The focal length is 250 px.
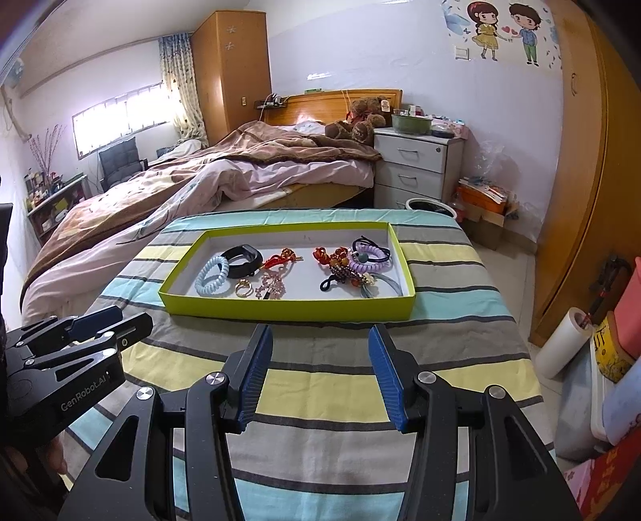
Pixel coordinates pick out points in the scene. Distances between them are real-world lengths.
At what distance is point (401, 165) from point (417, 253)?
970 mm

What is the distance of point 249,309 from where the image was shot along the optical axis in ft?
0.767

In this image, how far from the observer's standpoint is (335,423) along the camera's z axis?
0.158m

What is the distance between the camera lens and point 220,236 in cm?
36.0

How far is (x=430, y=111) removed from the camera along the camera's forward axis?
1.215 meters

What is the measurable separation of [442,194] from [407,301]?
106.2cm

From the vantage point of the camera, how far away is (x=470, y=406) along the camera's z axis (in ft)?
0.206

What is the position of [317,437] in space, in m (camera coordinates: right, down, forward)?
(-0.001, 0.123, 0.150)

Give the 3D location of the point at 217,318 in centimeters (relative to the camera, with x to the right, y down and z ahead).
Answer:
(-11.1, 5.4, 25.3)

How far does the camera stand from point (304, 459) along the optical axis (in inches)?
5.34

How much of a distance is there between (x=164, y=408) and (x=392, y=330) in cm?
20.3

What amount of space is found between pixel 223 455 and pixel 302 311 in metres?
0.184

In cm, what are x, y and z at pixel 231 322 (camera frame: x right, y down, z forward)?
(-9.2, 5.7, 24.5)

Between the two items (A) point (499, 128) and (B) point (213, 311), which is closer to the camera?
(B) point (213, 311)

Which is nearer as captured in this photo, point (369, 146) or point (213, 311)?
point (213, 311)

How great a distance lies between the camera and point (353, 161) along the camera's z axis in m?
1.103

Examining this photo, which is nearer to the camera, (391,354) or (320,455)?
(391,354)

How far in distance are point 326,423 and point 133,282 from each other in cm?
34.3

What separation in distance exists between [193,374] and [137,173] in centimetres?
252.4

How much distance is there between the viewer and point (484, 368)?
17.3 centimetres

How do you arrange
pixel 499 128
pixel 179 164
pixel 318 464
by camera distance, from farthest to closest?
pixel 179 164, pixel 499 128, pixel 318 464

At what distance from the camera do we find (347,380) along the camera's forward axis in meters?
0.188

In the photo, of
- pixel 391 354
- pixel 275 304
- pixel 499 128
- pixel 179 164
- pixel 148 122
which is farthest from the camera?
pixel 148 122
